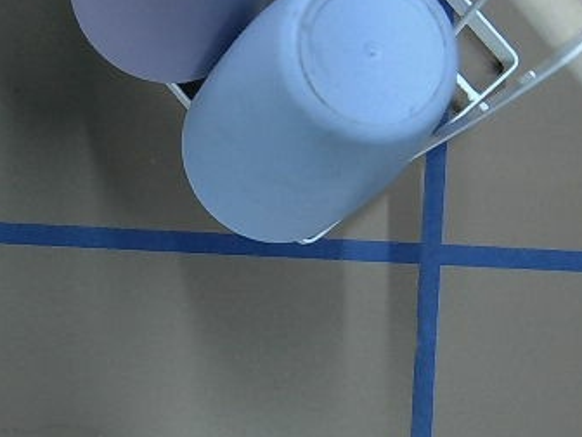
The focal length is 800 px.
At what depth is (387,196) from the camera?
389 millimetres

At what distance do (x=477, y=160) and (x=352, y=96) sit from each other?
0.187m

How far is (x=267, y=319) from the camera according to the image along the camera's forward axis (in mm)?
376

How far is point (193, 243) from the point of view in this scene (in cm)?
37.5

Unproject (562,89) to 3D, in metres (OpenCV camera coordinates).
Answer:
(0.127, -0.060, 0.404)

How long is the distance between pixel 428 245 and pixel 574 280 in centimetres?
7.2

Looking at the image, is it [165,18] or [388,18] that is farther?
[165,18]

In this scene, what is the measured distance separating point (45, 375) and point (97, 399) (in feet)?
0.088

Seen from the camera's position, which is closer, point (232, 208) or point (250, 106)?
point (250, 106)

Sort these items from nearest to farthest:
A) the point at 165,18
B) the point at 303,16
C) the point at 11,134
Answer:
the point at 303,16 < the point at 165,18 < the point at 11,134

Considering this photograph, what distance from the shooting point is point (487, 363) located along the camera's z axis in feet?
1.282

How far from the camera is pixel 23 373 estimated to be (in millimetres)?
358

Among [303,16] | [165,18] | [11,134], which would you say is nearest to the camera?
[303,16]

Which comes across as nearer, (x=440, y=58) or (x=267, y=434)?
(x=440, y=58)

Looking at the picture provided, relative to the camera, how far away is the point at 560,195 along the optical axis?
0.402 metres

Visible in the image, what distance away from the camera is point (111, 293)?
366 mm

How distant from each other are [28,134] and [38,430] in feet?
0.456

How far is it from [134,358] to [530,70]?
23.1 cm

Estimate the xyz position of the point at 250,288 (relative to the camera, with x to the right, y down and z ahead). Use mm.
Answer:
(-19, 33, 376)

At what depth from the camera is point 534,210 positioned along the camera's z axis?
0.399 meters

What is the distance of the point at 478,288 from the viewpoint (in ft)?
1.287

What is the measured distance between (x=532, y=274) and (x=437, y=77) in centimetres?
19.7

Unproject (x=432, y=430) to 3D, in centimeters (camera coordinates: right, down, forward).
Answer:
(6.7, 10.1, 38.5)
